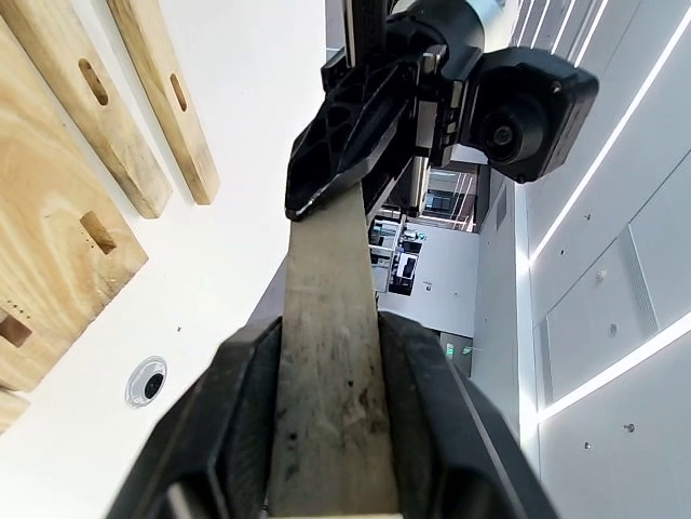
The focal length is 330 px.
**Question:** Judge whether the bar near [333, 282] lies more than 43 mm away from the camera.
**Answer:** yes

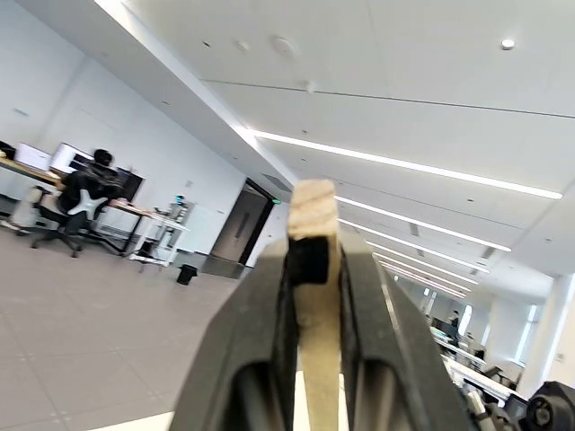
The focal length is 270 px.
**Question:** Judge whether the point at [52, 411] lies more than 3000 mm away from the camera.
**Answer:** no

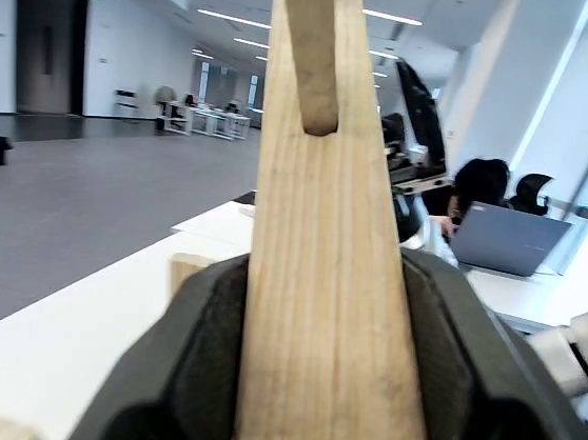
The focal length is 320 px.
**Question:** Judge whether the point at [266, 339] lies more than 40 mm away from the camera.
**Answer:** yes

